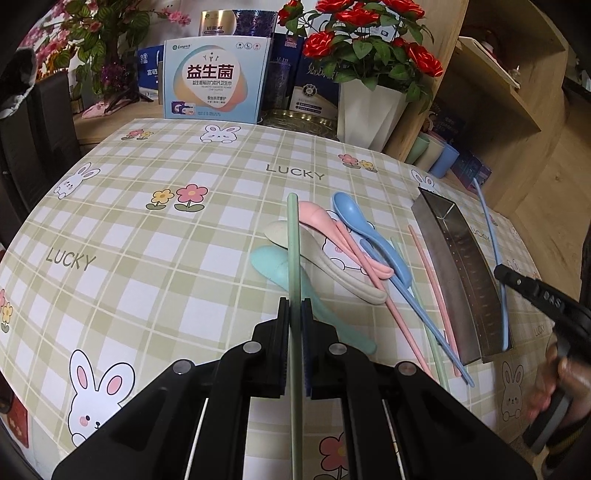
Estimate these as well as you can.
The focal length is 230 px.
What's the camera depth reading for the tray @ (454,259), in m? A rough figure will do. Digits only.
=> 0.23
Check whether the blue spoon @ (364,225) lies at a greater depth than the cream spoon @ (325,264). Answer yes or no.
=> yes
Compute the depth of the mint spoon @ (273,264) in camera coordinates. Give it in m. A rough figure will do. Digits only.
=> 0.22
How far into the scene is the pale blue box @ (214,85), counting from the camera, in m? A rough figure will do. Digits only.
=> 0.43
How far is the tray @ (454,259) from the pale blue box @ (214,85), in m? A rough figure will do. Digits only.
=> 0.60
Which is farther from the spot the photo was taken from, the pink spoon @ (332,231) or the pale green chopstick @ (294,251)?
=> pink spoon
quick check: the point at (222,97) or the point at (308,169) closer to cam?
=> point at (308,169)
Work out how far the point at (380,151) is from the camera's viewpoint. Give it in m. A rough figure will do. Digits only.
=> 0.50
